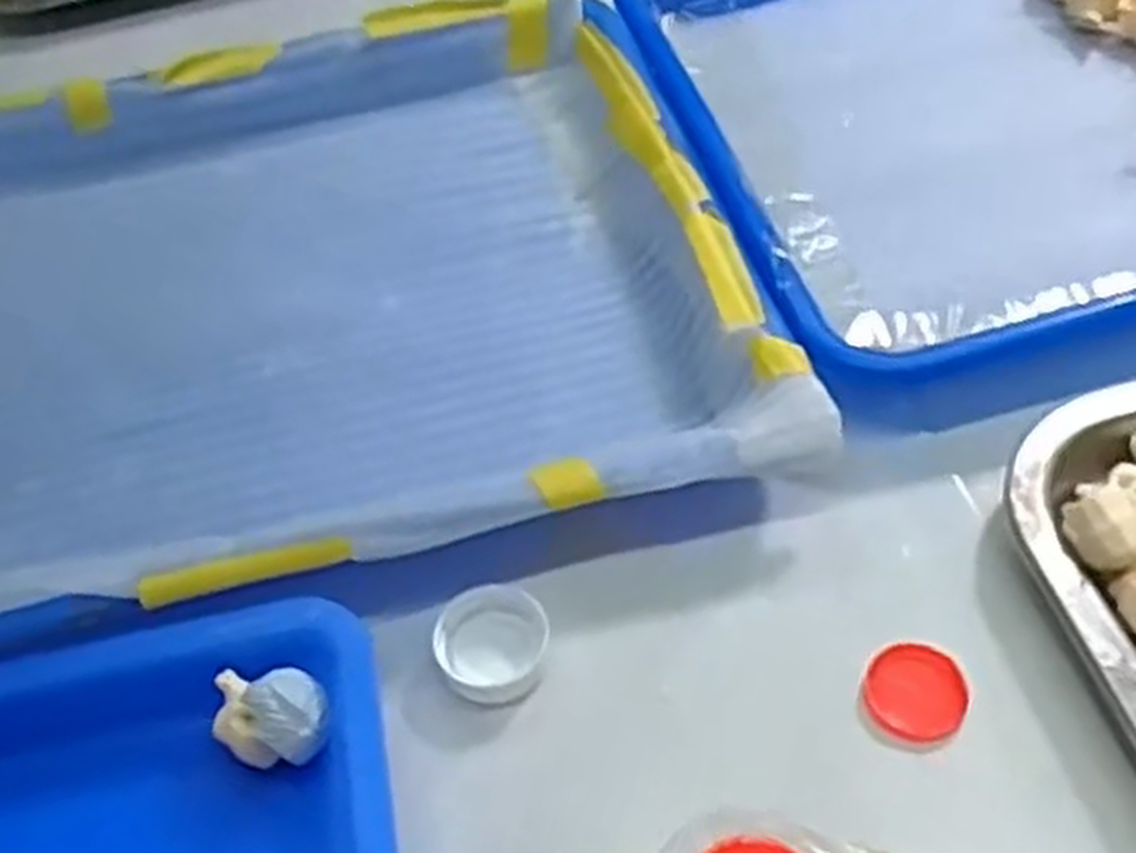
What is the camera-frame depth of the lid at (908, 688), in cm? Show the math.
Edge pixels: (859, 695), (970, 695)
Actual size across the line of sight ≈ 2.8 cm
Apparent size = 970 − 859 = 111 px
Focal length ≈ 1200 px
Depth = focal length × actual size / apparent size = 1200 × 2.8 / 111 = 30.3 cm
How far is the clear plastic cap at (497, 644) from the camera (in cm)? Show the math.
Edge pixels: (490, 584), (490, 705)
Actual size across the line of sight ≈ 3.3 cm
Apparent size = 705 − 584 = 121 px
Depth = focal length × actual size / apparent size = 1200 × 3.3 / 121 = 32.7 cm
